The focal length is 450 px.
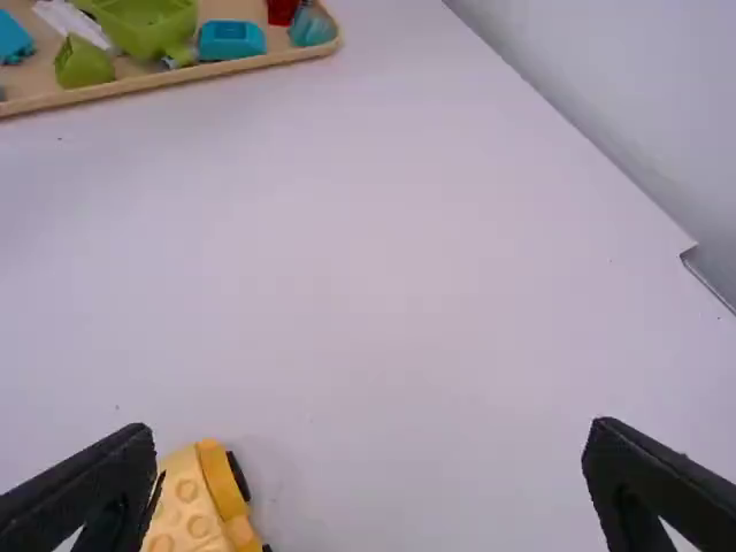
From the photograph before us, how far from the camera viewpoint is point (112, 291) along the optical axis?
0.287 meters

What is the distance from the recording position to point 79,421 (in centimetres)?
24.4

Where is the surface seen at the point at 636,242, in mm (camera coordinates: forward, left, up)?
(365, -218, 32)

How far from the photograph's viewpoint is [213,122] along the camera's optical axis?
37.8 cm

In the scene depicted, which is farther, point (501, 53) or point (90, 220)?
point (501, 53)

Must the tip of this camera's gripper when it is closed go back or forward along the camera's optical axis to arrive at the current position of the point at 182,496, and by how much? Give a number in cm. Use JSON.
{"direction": "forward", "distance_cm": 10.2}

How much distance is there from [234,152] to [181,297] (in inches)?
5.35

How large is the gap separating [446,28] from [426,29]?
0.085 ft

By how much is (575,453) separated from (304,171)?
0.275 m

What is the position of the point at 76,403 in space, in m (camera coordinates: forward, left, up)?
(0.249, 0.163, -0.068)

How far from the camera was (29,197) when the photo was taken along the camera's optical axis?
31.7cm

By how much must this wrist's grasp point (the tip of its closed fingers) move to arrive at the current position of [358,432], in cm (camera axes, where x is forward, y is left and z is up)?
(16.4, 0.7, -5.2)

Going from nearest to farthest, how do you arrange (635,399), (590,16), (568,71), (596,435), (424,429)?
(596,435)
(424,429)
(635,399)
(590,16)
(568,71)

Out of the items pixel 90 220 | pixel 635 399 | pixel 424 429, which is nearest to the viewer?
pixel 424 429

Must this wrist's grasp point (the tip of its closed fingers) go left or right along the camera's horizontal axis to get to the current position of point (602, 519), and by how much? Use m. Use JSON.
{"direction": "right", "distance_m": 0.046}

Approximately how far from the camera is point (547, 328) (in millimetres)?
311

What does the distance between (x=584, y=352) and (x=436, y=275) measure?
0.113 m

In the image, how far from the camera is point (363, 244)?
1.081 ft

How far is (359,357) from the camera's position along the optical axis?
0.930ft

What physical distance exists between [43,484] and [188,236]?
0.877 ft

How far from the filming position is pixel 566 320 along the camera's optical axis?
316 millimetres

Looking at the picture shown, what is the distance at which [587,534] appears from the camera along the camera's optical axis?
0.244 meters

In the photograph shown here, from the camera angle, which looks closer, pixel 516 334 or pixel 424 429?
pixel 424 429

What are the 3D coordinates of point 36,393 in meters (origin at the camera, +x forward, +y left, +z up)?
(0.249, 0.186, -0.063)

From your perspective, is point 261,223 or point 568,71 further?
point 568,71

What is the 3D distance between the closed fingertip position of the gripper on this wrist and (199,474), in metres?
0.143

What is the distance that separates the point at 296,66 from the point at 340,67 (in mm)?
43
